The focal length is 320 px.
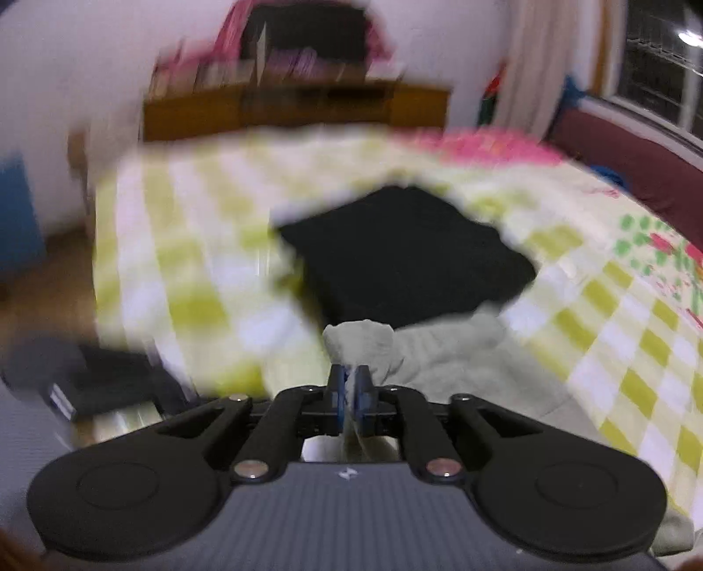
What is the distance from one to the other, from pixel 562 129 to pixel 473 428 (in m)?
2.381

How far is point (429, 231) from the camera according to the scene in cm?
33.1

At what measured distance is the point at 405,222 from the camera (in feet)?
1.113

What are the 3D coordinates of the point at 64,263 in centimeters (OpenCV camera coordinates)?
(-137.6, -15.1, 117.1)

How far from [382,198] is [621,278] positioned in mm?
407

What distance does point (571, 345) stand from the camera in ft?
0.886

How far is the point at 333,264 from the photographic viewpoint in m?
0.282

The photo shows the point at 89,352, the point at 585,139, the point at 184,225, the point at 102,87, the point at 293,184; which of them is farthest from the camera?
the point at 585,139

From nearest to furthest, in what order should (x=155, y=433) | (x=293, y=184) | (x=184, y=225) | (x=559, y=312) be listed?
(x=155, y=433) < (x=559, y=312) < (x=184, y=225) < (x=293, y=184)

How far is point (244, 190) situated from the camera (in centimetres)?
52.2

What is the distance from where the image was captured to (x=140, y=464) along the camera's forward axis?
48 mm

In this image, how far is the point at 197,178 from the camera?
0.546 m

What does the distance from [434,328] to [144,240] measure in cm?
38.0

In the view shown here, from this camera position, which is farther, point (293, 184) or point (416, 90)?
point (416, 90)

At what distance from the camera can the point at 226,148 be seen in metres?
0.676

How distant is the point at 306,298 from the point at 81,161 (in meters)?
1.522

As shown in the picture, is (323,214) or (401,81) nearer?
(323,214)

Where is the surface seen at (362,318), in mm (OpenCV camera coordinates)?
(13, 18, 242)

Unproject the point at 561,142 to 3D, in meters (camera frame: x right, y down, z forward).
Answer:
(1.423, -0.993, 1.643)

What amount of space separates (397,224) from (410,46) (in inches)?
74.23

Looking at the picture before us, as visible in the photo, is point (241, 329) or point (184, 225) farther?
point (184, 225)

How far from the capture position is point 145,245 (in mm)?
371

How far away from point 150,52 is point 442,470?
65.55 inches
